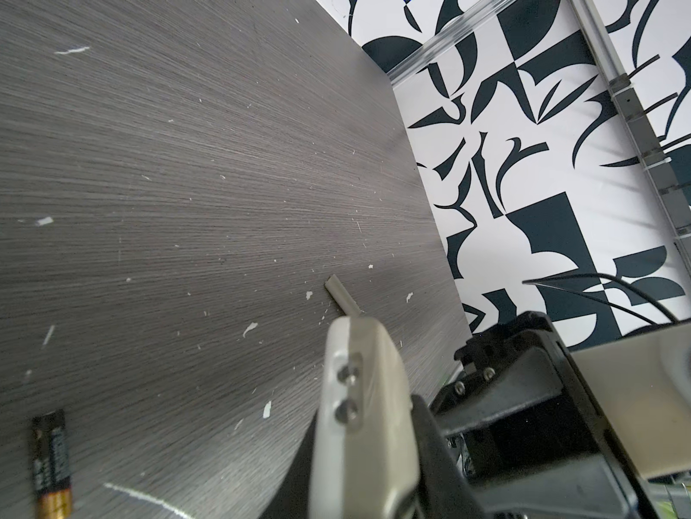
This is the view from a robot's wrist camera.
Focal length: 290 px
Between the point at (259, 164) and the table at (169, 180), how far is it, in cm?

9.7 centimetres

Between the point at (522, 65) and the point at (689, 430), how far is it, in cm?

80.4 centimetres

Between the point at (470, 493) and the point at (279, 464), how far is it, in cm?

21.3 centimetres

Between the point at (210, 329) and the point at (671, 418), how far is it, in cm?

25.5 centimetres

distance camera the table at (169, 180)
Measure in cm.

22.9 centimetres

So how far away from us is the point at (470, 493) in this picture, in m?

0.061 metres

